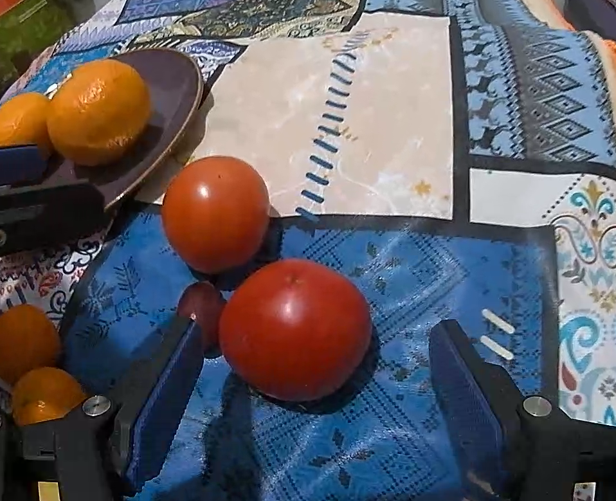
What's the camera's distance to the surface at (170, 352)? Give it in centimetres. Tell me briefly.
Somewhere near 9.5 centimeters.

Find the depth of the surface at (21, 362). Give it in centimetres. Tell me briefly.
I'd estimate 13.0 centimeters.

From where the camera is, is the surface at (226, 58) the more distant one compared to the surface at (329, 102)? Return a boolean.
true

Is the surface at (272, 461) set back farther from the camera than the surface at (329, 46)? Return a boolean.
false

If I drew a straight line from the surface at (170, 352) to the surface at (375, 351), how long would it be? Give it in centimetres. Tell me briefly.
Somewhere around 7.4 centimeters.

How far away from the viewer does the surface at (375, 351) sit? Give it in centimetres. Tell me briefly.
13.9 centimeters.

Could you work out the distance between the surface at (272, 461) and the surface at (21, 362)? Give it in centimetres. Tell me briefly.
The distance is about 11.0 centimeters.

